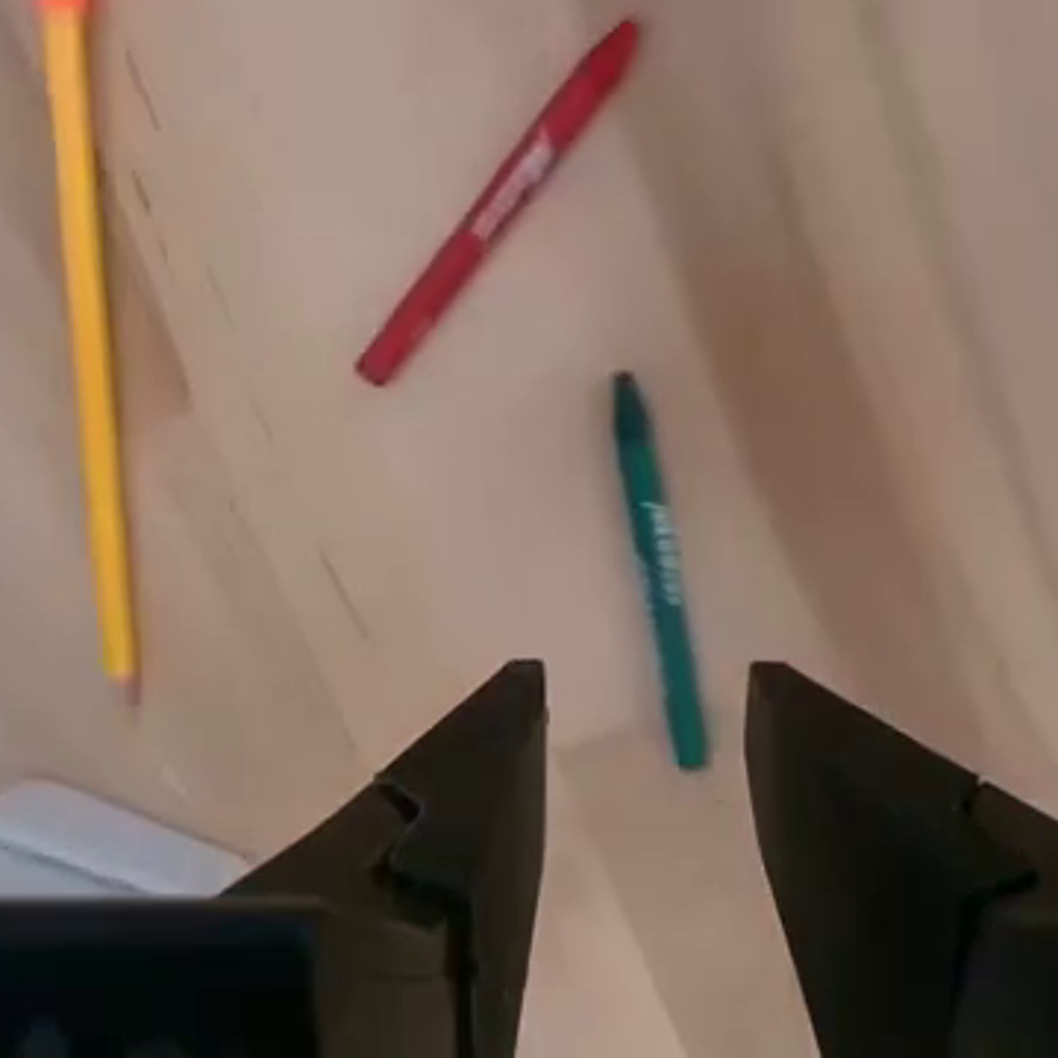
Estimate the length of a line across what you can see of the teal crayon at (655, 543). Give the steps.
True size ≈ 8.9 cm
Opposite edges: (624, 376), (697, 769)
Size in the image = √((697 - 624)² + (769 - 376)²) = 400 px
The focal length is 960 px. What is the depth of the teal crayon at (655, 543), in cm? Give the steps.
Distance = focal length · true size / size in the image = 960 · 8.9 / 400 = 21.4 cm
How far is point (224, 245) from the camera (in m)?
0.205
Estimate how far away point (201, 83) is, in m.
0.198
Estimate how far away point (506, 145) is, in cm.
19.2
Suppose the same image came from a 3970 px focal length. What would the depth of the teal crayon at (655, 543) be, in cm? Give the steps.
Distance = focal length · true size / size in the image = 3970 · 8.9 / 400 = 88.3 cm
